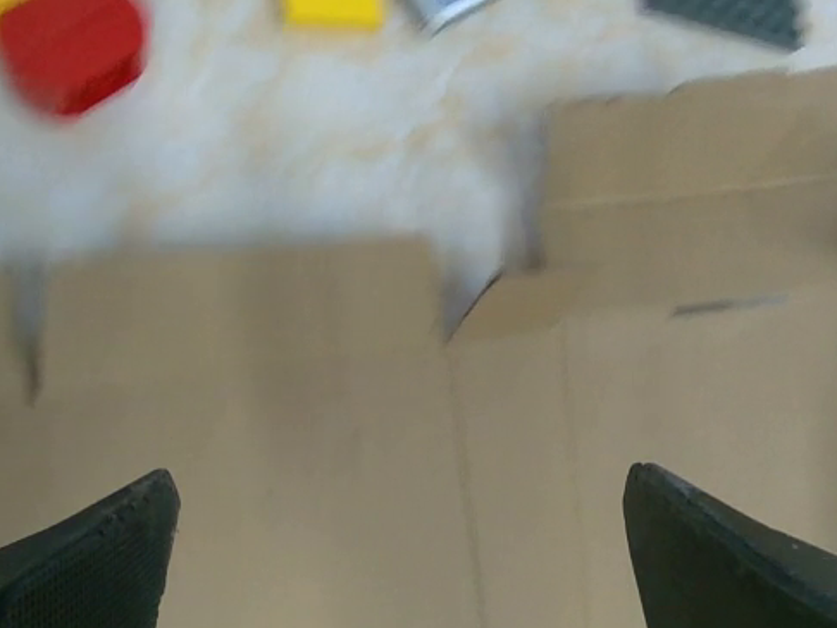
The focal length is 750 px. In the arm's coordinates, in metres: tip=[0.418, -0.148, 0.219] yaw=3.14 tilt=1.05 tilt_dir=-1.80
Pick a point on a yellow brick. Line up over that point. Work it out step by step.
Yellow brick: at (334, 6)
Spot straight below the gripper: (236, 484)
Error right in the picture ≈ 0.036 m
Error up in the picture ≈ 0.234 m
Picture right, in the arm's axes = (cos(yaw), sin(yaw)) = (cos(3.14), sin(3.14)) = (-1.000, 0.002)
Picture up, in the arm's axes = (-sin(yaw), cos(yaw)) = (-0.002, -1.000)
Move = error right · picture right + error up · picture up = 0.036 · (-1.000, 0.002) + 0.234 · (-0.002, -1.000) = (-0.036, -0.234) m
Target = tip + move = (0.418, -0.148) + (-0.036, -0.234) = (0.382, -0.382) m
Distance to move = √((-0.036)² + (-0.234)²) = 0.237 m
Lined up before the move (within 0.02 m)? 0.237 ≥ 0.02, so no
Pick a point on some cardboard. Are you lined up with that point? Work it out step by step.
Cardboard: at (765, 346)
Spot straight below the gripper: (236, 484)
Error right in the picture ≈ 0.258 m
Error up in the picture ≈ 0.072 m
Picture right, in the arm's axes = (cos(yaw), sin(yaw)) = (cos(3.14), sin(3.14)) = (-1.000, 0.002)
Picture up, in the arm's axes = (-sin(yaw), cos(yaw)) = (-0.002, -1.000)
Move = error right · picture right + error up · picture up = 0.258 · (-1.000, 0.002) + 0.072 · (-0.002, -1.000) = (-0.258, -0.071) m
Target = tip + move = (0.418, -0.148) + (-0.258, -0.071) = (0.160, -0.219) m
Distance to move = √((-0.258)² + (-0.071)²) = 0.268 m
Lined up (within 0.02 m)? 0.268 ≥ 0.02, so no
